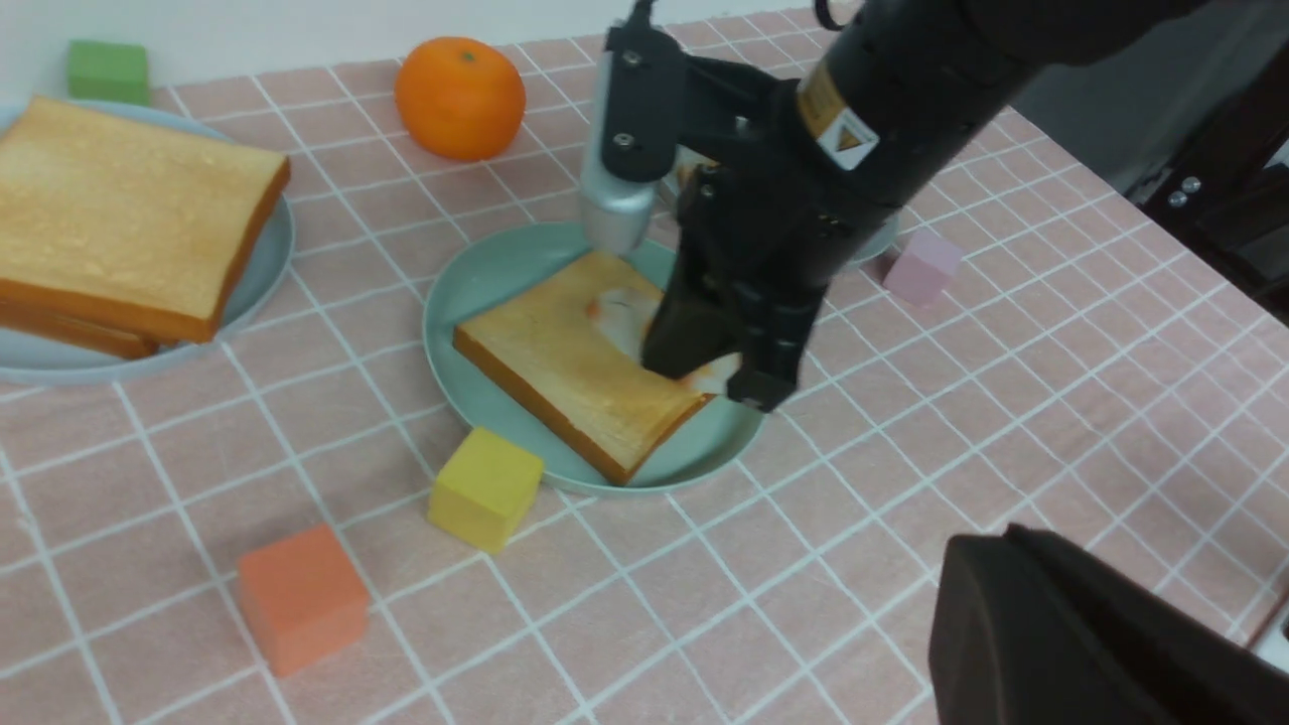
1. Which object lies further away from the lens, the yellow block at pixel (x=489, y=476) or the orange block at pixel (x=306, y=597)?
the yellow block
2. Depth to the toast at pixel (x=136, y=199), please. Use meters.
~0.419 m
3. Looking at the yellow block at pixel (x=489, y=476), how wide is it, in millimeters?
~41 mm
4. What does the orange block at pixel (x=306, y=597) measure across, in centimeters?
~4.5 cm
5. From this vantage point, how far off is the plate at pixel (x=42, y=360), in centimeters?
~39.3 cm
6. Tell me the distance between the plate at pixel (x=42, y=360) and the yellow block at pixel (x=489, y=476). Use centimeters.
~19.8 cm
